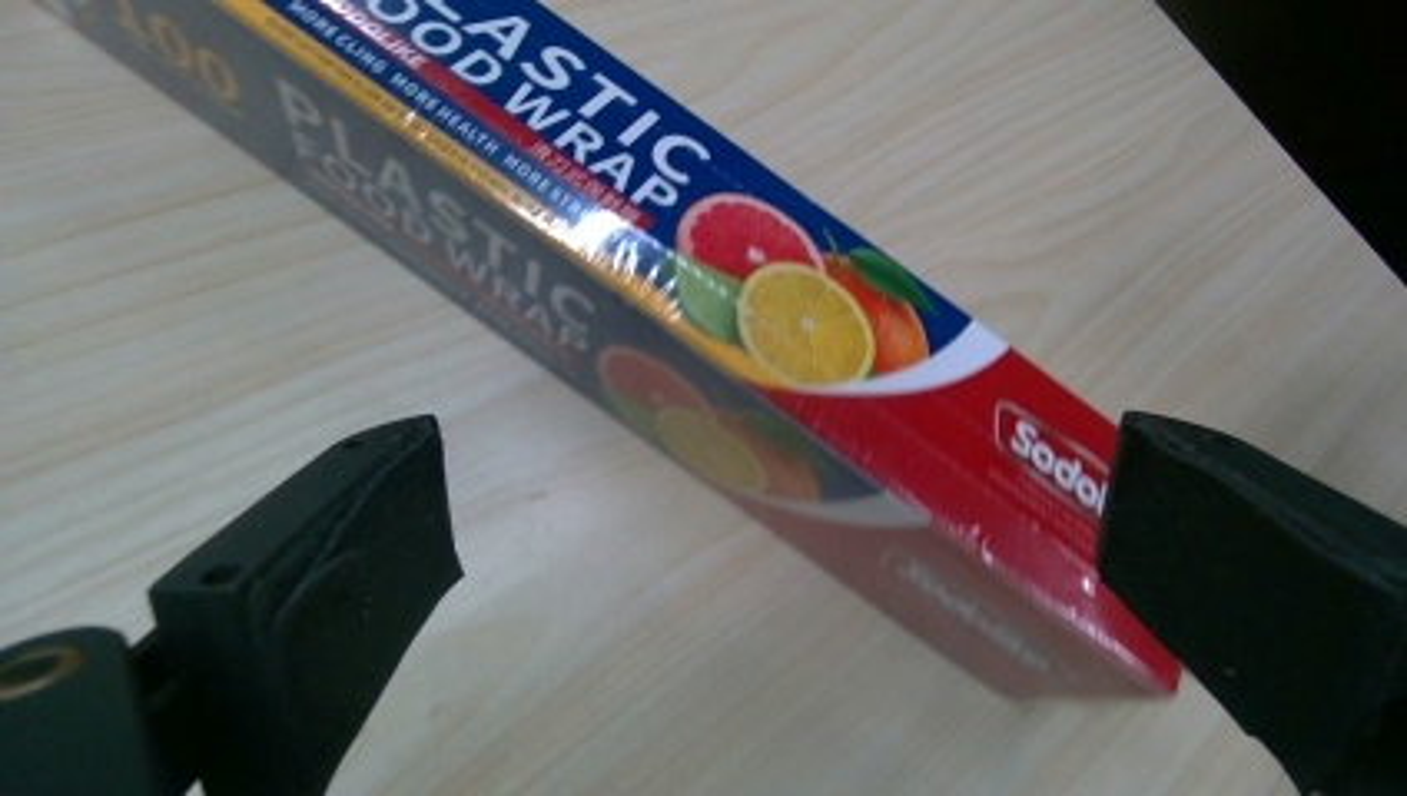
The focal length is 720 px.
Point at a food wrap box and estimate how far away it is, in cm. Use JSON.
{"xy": [446, 114], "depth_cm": 14.4}
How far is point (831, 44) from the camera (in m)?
0.267
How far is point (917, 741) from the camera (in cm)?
17.9
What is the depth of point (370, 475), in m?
0.076
